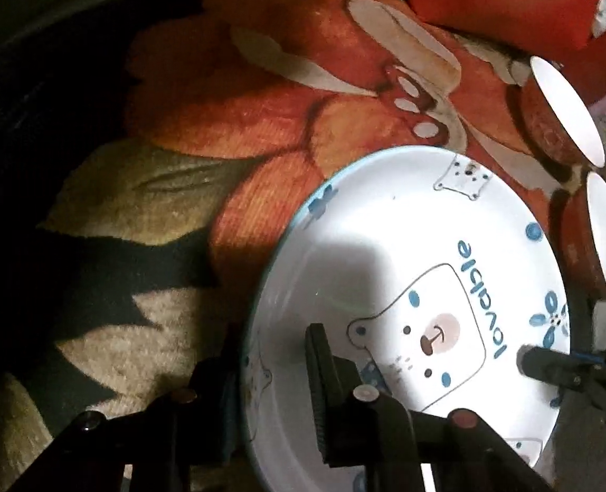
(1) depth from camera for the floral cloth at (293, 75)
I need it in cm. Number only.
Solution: 17.5
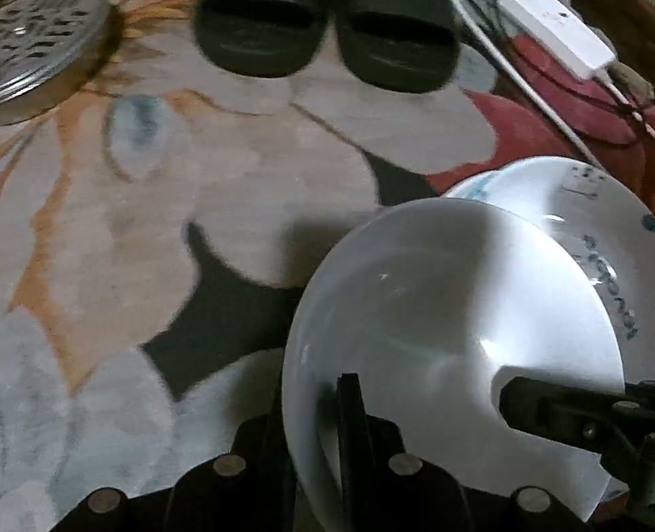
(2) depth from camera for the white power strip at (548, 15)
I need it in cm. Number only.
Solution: 32.5
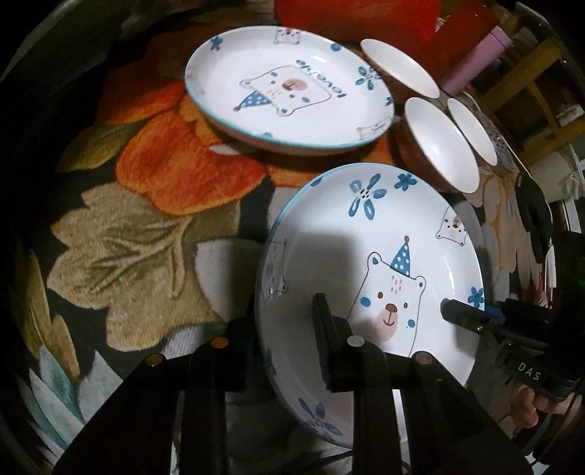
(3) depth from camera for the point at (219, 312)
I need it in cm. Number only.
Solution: 13.2
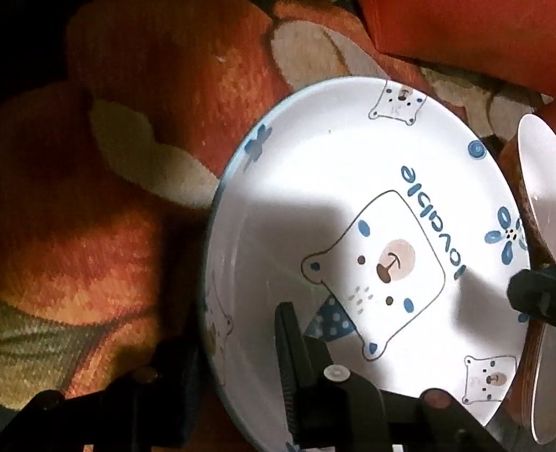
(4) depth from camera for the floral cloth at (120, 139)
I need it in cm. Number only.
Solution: 13.6
